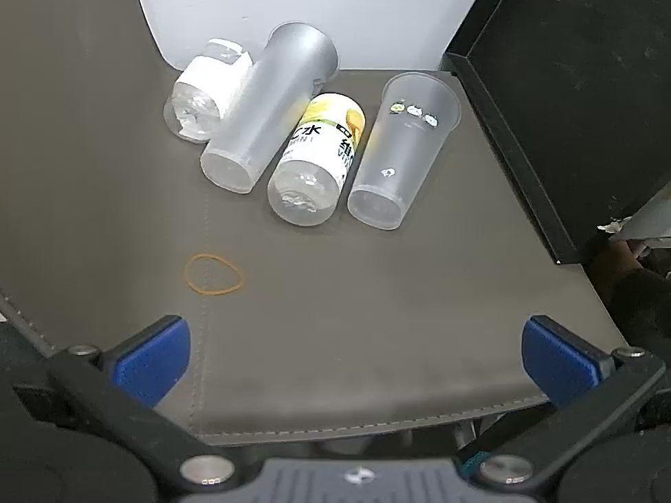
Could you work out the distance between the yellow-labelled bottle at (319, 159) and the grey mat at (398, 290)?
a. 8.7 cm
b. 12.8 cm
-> b. 12.8 cm
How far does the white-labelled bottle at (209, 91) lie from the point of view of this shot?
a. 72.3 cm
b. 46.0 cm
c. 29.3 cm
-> b. 46.0 cm
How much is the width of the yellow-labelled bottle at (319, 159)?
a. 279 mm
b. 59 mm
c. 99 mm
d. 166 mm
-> b. 59 mm
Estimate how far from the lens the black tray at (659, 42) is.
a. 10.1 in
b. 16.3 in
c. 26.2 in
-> b. 16.3 in
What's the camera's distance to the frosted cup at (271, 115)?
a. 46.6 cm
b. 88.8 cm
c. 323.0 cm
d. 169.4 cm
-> a. 46.6 cm
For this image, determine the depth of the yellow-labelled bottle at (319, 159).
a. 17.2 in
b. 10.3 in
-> a. 17.2 in
